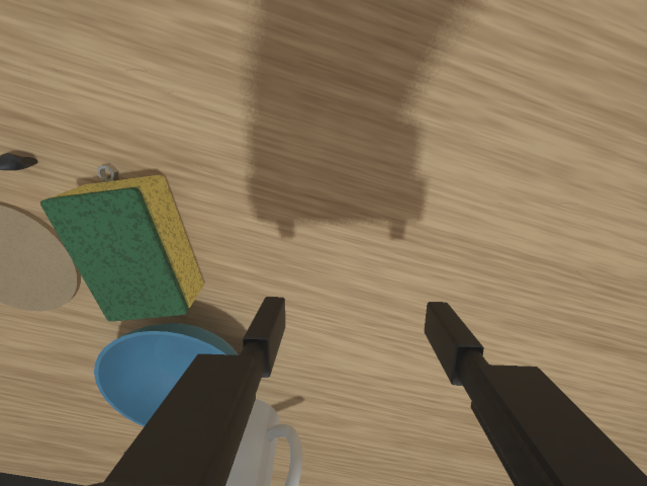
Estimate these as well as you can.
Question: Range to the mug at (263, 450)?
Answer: 0.255 m.

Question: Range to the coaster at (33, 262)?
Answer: 0.217 m.

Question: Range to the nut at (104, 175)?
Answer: 0.189 m.

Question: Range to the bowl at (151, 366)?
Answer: 0.258 m.

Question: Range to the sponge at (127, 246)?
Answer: 0.175 m.

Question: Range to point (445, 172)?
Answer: 0.187 m.

